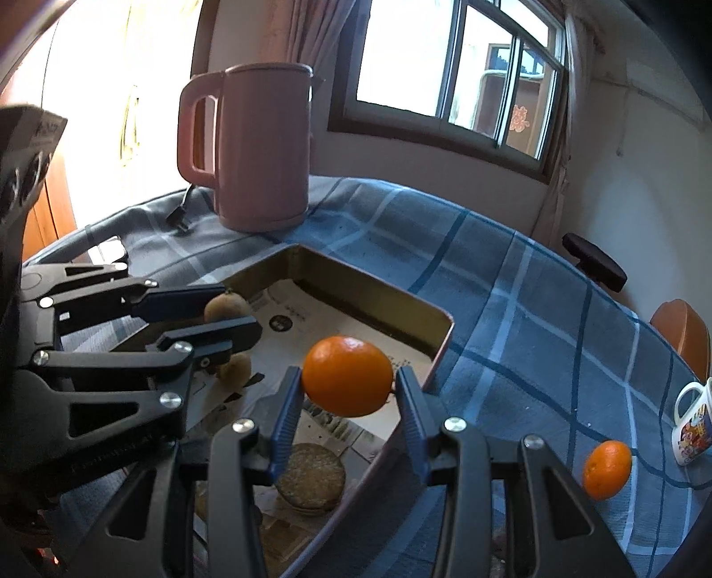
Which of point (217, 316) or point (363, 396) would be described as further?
point (217, 316)

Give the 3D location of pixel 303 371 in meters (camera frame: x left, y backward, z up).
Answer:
(0.019, -0.114, -0.029)

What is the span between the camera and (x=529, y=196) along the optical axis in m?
1.645

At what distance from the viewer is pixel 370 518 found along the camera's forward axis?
0.111 metres

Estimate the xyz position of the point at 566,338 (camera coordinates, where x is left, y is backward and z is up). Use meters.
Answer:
(-0.248, -0.233, -0.039)

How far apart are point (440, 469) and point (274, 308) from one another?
190 millimetres

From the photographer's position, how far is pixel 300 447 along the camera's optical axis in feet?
0.376

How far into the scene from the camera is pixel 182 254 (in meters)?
0.273

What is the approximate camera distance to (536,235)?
1881 millimetres

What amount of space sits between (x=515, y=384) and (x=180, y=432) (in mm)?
229

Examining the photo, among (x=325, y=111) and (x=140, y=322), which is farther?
(x=325, y=111)

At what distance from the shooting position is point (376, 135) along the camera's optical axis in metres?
1.018

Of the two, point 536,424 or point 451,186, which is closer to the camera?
point 536,424

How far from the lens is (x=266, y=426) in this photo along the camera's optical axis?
77 millimetres

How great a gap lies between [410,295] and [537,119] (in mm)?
2347

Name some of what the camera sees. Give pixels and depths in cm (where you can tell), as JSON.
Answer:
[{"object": "round cracker", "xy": [311, 476], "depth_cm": 10.3}, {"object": "mug", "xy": [692, 422]}]

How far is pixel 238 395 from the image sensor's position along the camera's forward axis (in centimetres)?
16.0

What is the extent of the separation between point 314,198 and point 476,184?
4.597 feet
